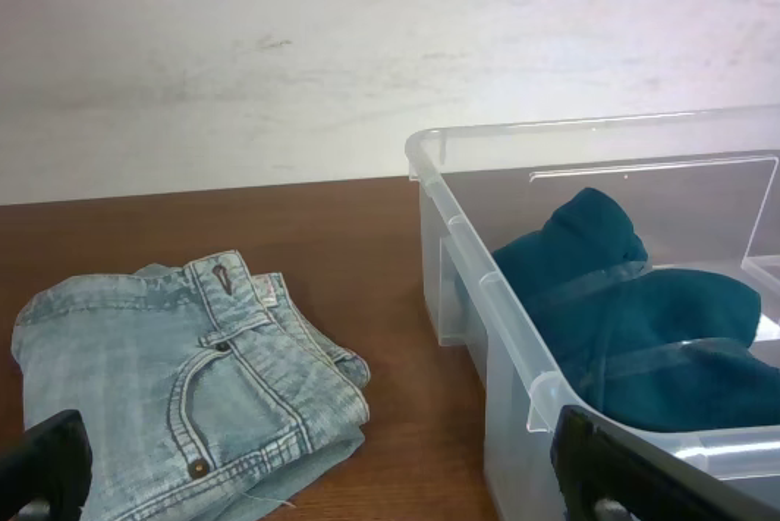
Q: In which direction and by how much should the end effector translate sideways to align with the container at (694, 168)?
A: Right by 28.0 cm
